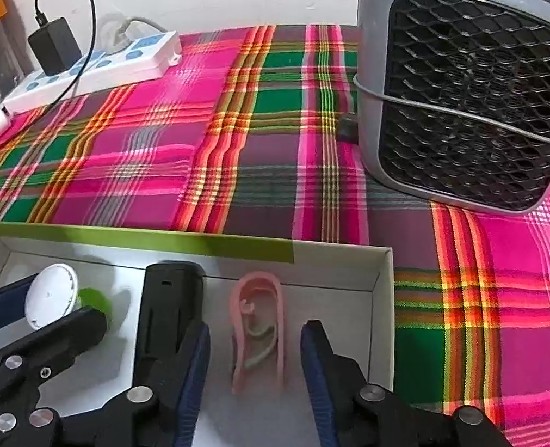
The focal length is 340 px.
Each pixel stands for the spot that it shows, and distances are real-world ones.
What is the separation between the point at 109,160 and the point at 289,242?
0.562 feet

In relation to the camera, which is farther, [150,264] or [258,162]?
[258,162]

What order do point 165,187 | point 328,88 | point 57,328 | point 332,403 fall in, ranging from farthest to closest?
1. point 328,88
2. point 165,187
3. point 57,328
4. point 332,403

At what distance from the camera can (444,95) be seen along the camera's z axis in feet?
0.392

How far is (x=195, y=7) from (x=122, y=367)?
0.449 meters

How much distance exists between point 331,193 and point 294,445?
12.8cm

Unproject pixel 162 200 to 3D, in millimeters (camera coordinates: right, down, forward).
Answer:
(-67, -15, 193)

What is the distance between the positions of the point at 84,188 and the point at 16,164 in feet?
0.424

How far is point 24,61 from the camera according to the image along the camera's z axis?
0.431 meters

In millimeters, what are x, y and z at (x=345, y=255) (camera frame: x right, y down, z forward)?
(27, 12, 125)

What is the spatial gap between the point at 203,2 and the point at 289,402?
1.540 ft

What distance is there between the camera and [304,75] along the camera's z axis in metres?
0.270

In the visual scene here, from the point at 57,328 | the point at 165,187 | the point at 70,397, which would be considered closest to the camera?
the point at 57,328

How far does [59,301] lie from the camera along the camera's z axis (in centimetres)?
12.0

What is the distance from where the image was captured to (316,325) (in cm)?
11.0

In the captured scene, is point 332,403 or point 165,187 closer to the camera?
point 332,403

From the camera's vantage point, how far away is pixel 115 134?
246mm

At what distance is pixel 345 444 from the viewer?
0.063 m

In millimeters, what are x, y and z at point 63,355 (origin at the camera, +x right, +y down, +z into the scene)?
(-78, 48, 99)

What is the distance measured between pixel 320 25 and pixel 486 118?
0.296m

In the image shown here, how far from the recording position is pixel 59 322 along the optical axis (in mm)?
106

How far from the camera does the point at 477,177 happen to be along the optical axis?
139mm
